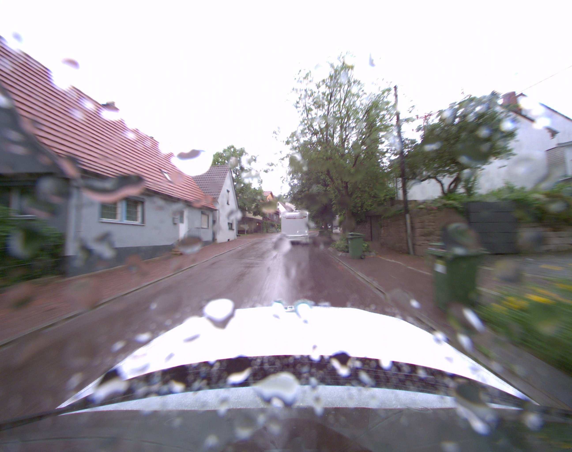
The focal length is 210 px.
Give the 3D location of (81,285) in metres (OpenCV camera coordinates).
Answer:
(-5.61, 1.60, 5.76)

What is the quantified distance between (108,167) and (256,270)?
6.72 meters

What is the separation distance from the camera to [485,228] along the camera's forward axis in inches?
360

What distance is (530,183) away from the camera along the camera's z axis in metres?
14.4

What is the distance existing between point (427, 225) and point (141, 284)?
10.9 m

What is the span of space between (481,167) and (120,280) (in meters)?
15.9

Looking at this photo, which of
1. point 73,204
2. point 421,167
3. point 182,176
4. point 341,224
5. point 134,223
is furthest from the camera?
point 341,224

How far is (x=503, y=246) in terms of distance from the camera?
9013 millimetres

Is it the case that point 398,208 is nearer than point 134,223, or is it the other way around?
point 134,223

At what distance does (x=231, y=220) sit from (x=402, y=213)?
15969 millimetres

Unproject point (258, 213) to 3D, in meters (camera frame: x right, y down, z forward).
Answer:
(-5.50, -1.90, 37.61)

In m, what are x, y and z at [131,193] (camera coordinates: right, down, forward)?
(-6.48, -1.28, 8.77)

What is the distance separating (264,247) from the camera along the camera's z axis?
14.8 m

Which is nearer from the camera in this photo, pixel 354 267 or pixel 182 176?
pixel 354 267

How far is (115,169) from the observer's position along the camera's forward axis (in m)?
8.48

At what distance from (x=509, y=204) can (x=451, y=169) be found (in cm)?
262

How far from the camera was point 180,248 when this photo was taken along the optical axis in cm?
1140

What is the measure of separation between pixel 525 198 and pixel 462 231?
2.94 m

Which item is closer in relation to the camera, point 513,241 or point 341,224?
point 513,241

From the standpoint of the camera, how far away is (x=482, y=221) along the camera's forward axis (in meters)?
9.14

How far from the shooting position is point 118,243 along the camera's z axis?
806 centimetres

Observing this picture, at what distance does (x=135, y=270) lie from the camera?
752 cm

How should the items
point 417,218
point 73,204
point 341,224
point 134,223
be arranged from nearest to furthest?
point 73,204
point 134,223
point 417,218
point 341,224
